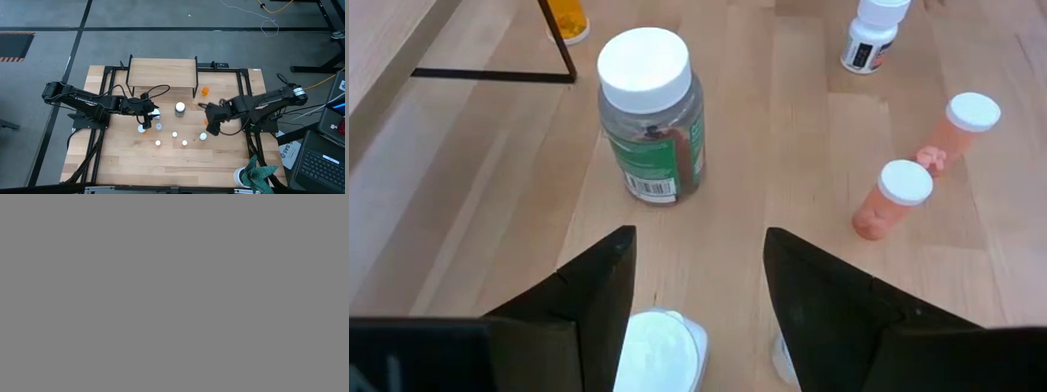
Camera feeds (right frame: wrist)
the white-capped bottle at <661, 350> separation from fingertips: 8 cm
